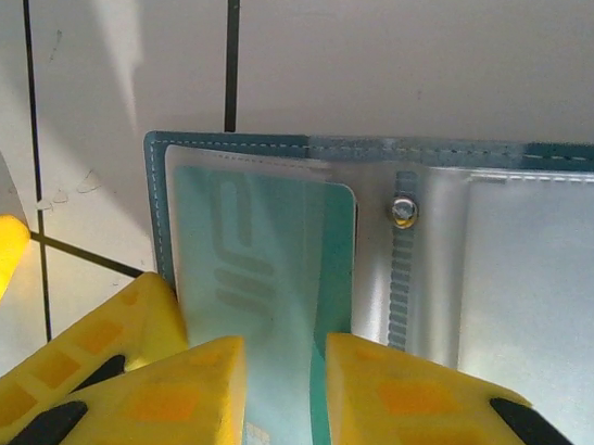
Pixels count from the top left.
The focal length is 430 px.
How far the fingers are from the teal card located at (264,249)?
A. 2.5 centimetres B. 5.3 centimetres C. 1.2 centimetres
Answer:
A
